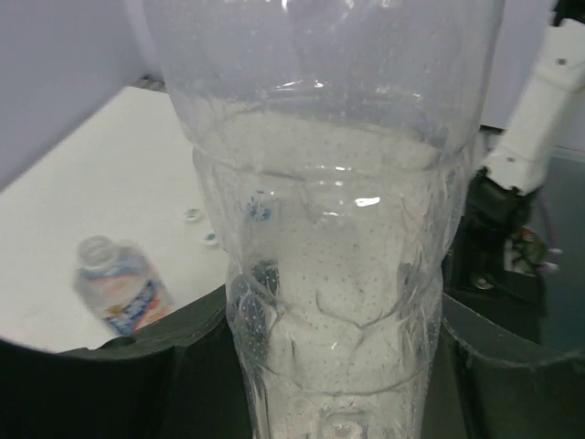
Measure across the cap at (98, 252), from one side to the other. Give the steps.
Actual size ≈ 2.9 cm
Opposite edges: (98, 236), (98, 268)
Size in pixels = 268 - 236 = 32 px
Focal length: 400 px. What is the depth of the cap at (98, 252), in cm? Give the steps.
Distance = focal length · actual size / size in pixels = 400 · 2.9 / 32 = 36.2 cm
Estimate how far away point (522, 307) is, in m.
0.55
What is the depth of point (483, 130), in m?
0.81
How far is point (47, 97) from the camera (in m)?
0.69
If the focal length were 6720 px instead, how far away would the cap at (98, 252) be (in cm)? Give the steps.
Distance = focal length · actual size / size in pixels = 6720 · 2.9 / 32 = 609.0 cm
